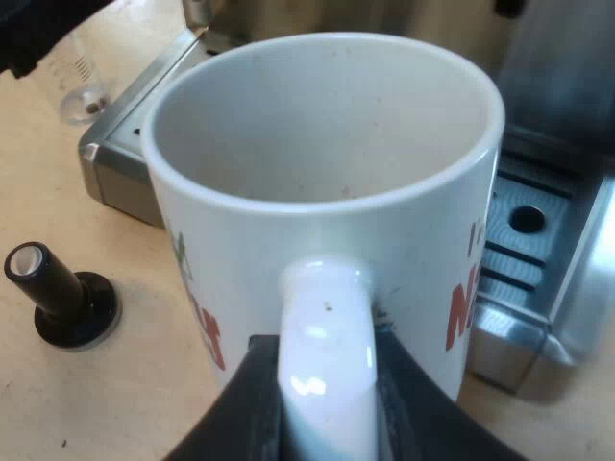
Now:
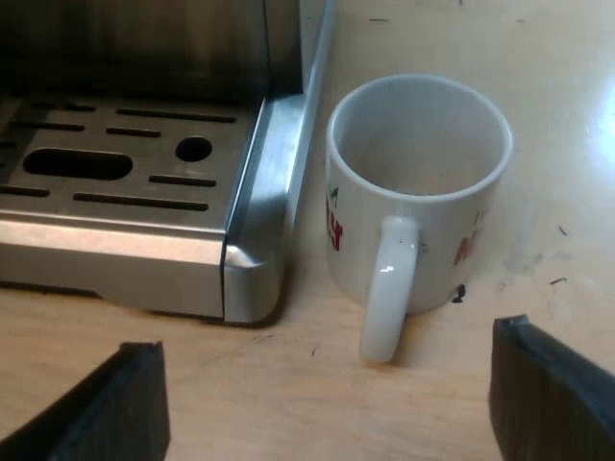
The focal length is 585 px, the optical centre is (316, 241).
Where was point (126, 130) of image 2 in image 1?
hidden
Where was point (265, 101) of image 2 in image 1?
[606, 179]
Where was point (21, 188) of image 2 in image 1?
hidden
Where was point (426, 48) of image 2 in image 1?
out of view
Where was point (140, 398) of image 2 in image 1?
on the gripper
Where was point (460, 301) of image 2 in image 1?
out of view
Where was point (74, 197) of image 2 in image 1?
hidden
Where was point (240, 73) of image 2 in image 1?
[588, 144]
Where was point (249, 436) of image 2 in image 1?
out of view
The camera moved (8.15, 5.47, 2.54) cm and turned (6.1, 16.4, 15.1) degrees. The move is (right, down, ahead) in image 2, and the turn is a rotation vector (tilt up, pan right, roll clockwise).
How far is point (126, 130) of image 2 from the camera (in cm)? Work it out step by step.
In image 1: hidden, so can't triangulate
Estimated depth ≈ 31.8 cm
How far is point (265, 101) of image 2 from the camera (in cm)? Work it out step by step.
In image 1: (606, 179)
Lens distortion: small
Corrected for the turn = (606, 179) rotated by (-6.1, -16.4, -15.1) degrees = (403, 198)
Parallax in x = 403 - 265 = 138 px
Pixels from centre = 403 - 316 = 87 px
Depth = (focal length * move right - pixels from centre * move ahead) / parallax = (585 * 8.15 - 87 * 2.54) / 138 = (4767.75 - 220.98) / 138 = 4546.77 / 138 = 32.9 cm
